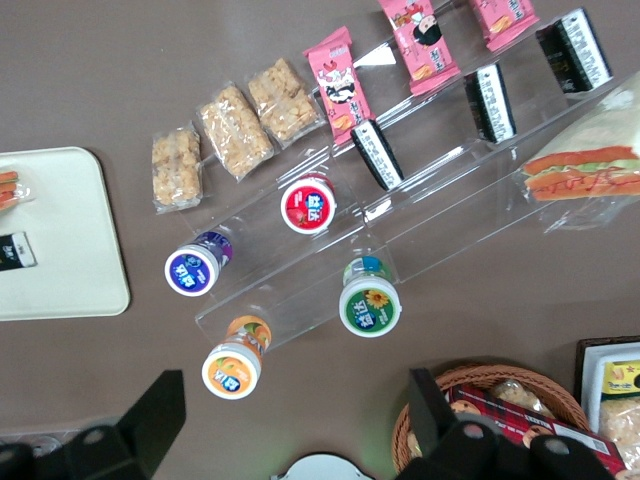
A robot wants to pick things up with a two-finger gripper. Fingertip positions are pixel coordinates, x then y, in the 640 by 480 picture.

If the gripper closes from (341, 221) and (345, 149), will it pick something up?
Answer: No

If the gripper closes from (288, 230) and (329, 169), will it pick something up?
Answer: Yes

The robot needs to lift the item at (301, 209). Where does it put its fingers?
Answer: [[280, 183], [341, 220]]

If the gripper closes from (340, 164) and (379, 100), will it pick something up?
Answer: Yes

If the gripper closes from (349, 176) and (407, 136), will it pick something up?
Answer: Yes

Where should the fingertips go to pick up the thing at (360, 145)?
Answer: [[356, 167], [397, 141]]

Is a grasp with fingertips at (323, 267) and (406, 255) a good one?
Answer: No

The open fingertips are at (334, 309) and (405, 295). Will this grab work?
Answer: Yes

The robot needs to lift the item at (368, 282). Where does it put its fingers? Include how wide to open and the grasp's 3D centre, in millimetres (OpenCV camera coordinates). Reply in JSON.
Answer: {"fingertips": [[329, 299], [408, 292]], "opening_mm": 76, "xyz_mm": [43, 54, 376]}

